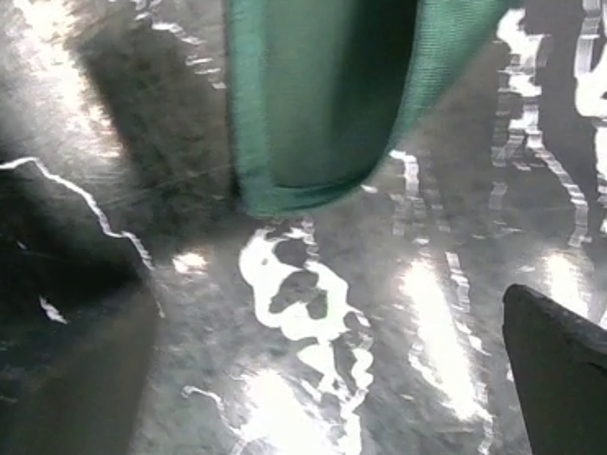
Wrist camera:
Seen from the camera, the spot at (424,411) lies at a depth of 221 mm.
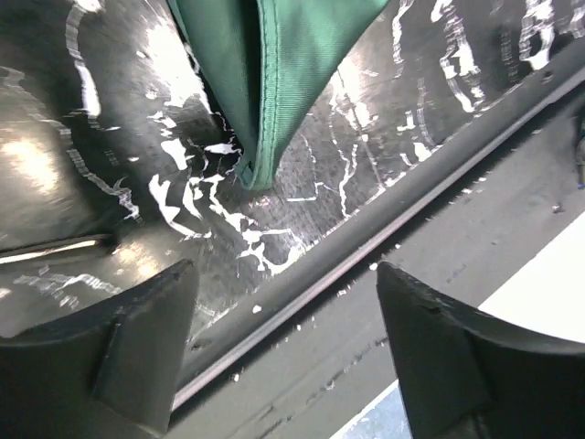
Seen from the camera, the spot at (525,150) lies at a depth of 257 mm.
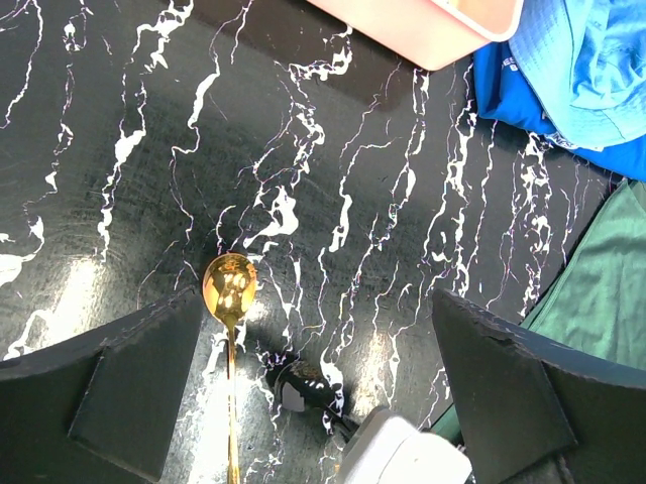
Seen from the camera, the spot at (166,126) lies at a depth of 289 mm.
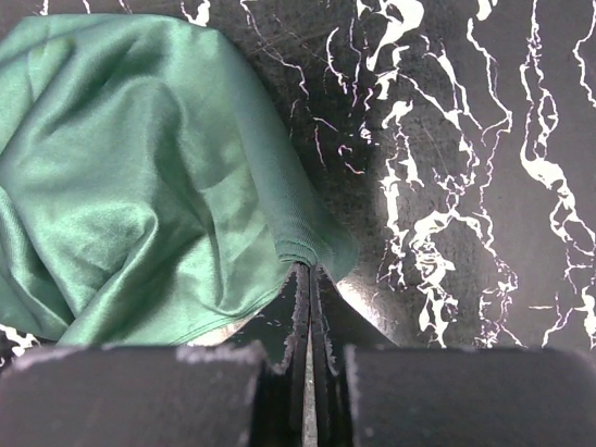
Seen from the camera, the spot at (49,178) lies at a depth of 238 mm.
